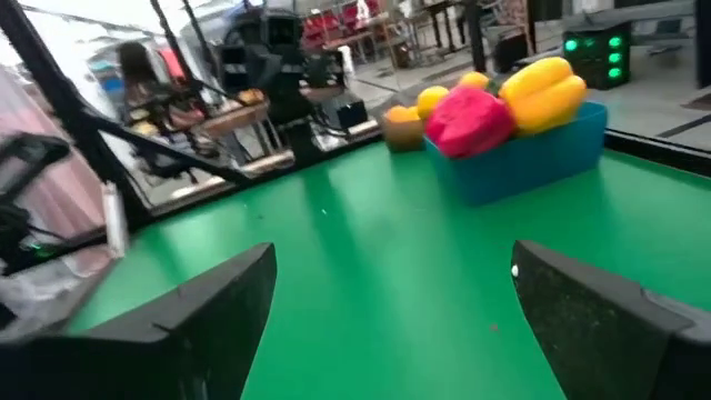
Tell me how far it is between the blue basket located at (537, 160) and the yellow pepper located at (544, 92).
About 77 mm.
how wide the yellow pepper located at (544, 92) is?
About 81 mm.
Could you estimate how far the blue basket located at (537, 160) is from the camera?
About 417 mm.
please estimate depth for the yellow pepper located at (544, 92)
About 385 mm.
